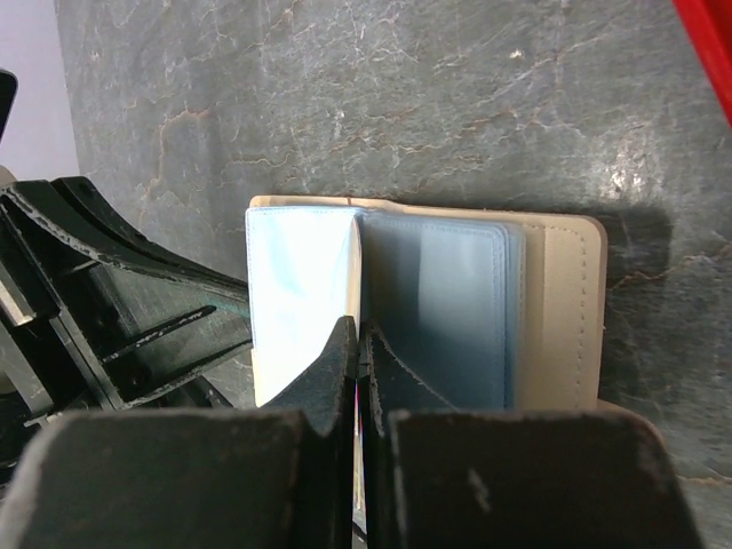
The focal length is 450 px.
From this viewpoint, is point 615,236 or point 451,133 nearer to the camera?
point 615,236

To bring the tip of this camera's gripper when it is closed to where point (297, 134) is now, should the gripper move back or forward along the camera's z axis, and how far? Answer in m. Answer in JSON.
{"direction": "forward", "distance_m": 0.039}

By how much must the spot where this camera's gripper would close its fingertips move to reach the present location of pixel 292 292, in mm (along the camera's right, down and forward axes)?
(-27, -11, 35)

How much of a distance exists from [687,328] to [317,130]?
14.0 cm

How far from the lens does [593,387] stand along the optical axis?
0.109 metres

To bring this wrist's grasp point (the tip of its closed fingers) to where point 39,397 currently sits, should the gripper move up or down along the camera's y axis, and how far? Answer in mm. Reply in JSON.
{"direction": "down", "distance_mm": 29}

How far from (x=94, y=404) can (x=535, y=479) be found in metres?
0.202

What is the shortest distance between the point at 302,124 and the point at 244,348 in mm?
101

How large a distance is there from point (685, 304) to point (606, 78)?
0.053 metres

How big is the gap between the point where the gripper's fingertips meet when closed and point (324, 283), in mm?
33

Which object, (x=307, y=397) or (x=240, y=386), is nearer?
(x=307, y=397)

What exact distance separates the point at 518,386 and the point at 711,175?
6.5 centimetres

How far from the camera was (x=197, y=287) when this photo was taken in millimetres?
192

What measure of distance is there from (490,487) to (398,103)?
0.135 metres

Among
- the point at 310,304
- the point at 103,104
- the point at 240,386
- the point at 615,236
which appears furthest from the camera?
the point at 103,104

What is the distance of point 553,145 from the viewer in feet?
0.366

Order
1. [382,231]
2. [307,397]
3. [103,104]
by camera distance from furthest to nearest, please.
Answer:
[103,104]
[382,231]
[307,397]

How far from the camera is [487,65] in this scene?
0.121 metres

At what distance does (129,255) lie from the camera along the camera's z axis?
0.188m

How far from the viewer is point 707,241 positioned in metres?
0.092

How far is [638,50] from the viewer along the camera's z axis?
0.311 feet

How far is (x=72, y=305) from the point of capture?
178 mm

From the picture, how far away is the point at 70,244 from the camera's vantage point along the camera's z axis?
17.2 centimetres

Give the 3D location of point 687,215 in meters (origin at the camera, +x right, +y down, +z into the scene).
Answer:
(0.068, -0.013, 0.094)

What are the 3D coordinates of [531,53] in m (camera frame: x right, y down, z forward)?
(0.042, -0.056, 0.111)

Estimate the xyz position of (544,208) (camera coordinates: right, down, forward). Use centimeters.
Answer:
(4.7, -1.8, 11.6)

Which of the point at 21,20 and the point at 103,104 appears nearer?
the point at 103,104
